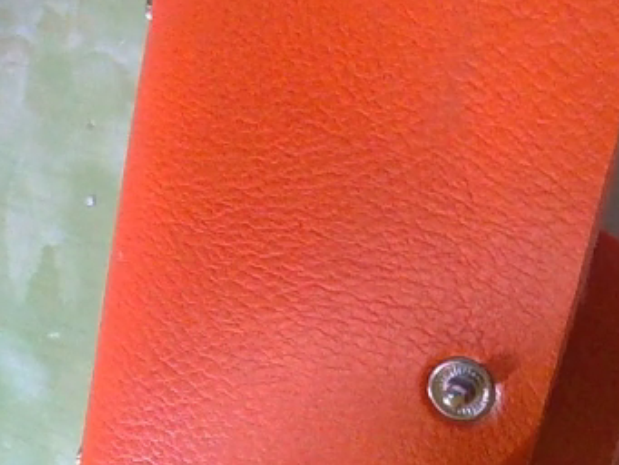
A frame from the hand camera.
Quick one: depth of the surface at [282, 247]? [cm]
Approximately 9.3 centimetres.
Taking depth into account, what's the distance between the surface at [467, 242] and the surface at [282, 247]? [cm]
Approximately 2.5 centimetres.
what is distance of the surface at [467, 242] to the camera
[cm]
Approximately 8.0 centimetres.
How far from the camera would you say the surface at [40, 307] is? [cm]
Approximately 14.6 centimetres.
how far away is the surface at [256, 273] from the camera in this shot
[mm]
Approximately 95 millimetres.
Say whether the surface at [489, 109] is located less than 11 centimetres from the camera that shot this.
Yes.
